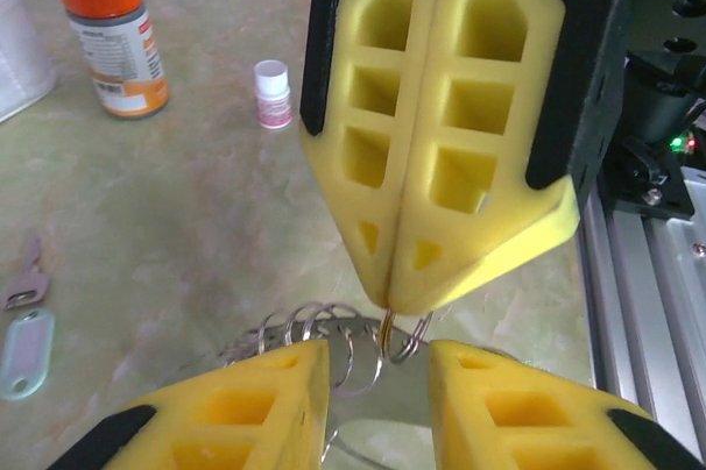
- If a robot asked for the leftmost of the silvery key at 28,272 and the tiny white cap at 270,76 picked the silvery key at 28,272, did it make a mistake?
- no
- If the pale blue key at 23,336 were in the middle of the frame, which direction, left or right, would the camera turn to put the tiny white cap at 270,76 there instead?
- right
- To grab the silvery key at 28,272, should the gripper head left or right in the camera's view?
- left
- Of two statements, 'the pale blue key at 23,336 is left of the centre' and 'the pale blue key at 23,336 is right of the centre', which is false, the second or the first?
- the second
